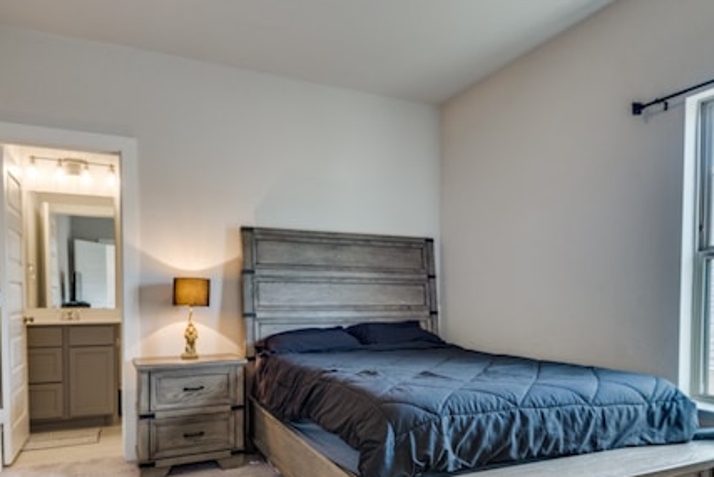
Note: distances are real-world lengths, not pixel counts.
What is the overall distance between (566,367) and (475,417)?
114 centimetres

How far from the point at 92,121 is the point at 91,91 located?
0.67ft

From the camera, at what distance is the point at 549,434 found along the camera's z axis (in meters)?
1.90

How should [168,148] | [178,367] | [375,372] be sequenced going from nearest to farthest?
1. [375,372]
2. [178,367]
3. [168,148]

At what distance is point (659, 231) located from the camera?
2.66 meters

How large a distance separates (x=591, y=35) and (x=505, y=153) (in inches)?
36.6

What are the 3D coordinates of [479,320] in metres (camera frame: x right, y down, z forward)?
(0.99, 0.67, 3.96)

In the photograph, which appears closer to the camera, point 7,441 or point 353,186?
point 7,441

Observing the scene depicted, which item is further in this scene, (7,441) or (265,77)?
(265,77)

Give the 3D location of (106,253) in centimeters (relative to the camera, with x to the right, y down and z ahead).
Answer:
(-233, 15, 460)

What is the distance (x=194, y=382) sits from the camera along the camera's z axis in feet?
10.2

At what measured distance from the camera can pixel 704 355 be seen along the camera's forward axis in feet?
8.14

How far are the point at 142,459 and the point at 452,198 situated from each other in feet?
10.2

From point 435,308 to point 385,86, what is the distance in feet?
6.25

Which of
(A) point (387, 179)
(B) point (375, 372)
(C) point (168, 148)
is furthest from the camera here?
(A) point (387, 179)

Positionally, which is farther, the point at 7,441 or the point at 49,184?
the point at 49,184

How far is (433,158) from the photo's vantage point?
456cm

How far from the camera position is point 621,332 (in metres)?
2.81

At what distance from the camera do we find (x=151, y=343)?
3.41 meters

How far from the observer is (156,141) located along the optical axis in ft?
11.8

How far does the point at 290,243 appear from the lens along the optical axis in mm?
3812

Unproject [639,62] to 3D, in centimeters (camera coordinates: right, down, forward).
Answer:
(158, -97, 287)

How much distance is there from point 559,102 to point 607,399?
2050 millimetres
